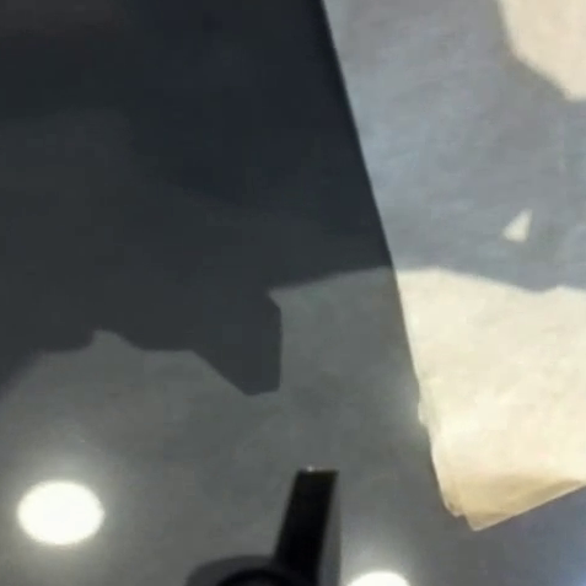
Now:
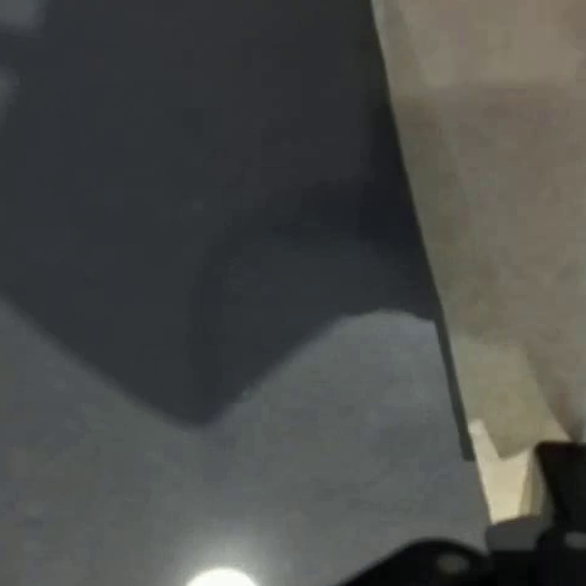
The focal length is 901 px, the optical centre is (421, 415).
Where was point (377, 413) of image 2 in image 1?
[248, 447]
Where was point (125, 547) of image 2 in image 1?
out of view
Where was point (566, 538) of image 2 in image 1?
on the gripper
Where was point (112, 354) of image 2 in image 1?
out of view
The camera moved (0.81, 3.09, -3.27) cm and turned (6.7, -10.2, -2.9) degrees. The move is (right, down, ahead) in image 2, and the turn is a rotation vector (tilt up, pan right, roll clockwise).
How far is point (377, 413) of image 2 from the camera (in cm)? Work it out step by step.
Same point in image 1: (248, 447)
Lens distortion: small
With the camera's turn undone = (248, 447) rotated by (-6.7, 10.2, 2.9) degrees = (406, 547)
Shift in y = 547 - 413 = 134 px
Pixels from centre = 547 - 415 = 132 px
Depth = (focal length * move down - pixels from centre * move ahead) / shift = (901 * 3.09 - 132 * (-3.27)) / 134 = (2784.09 - (-431.64)) / 134 = 3215.73 / 134 = 24.0 cm
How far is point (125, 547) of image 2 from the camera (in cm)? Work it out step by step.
Same point in image 1: out of view, so can't triangulate
Depth by eye ~ 25.3 cm
